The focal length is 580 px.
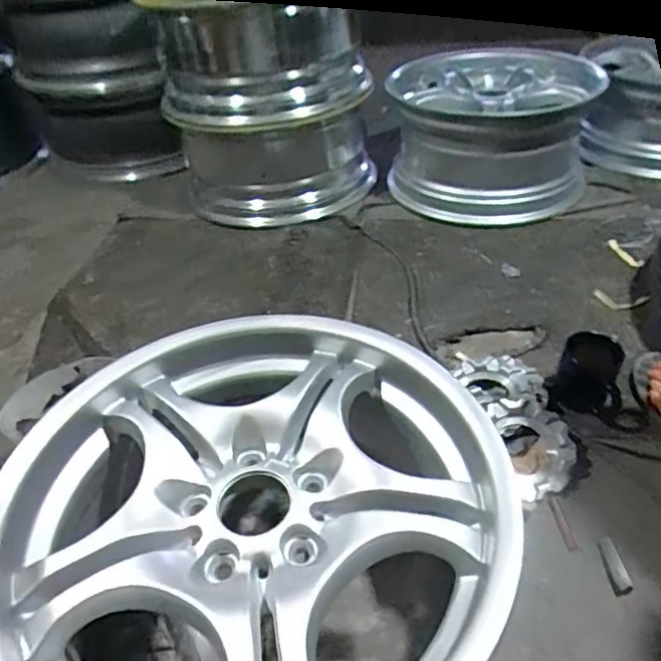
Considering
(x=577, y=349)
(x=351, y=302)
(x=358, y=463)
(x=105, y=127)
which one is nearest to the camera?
(x=358, y=463)

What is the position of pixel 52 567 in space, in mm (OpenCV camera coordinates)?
(-227, 193, 473)

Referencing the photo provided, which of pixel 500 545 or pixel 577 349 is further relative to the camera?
pixel 577 349

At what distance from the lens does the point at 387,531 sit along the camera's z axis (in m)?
0.47

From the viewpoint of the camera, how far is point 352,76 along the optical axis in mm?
1295

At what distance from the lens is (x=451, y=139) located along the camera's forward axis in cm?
127.9

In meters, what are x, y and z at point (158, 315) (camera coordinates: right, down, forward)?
(-0.346, -0.029, 1.165)

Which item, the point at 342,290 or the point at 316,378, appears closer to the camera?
the point at 316,378

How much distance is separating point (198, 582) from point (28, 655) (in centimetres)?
13.1

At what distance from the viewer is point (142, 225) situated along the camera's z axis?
1389 mm

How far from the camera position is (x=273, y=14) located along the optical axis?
3.968 feet

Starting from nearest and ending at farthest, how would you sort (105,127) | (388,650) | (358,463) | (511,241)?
(358,463) → (388,650) → (511,241) → (105,127)

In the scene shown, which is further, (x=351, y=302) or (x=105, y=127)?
(x=105, y=127)

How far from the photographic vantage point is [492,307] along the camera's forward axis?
1041mm

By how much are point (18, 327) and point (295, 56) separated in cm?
73.6

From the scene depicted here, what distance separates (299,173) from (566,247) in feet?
2.00

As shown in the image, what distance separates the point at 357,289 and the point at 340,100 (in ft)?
1.58

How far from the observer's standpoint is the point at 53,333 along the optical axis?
1.07 metres

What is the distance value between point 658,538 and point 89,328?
940mm

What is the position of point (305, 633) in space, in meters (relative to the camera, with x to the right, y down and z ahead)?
(-0.019, 0.229, 0.438)

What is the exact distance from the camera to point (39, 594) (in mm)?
471

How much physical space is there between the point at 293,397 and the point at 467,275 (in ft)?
1.99

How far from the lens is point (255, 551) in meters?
0.50
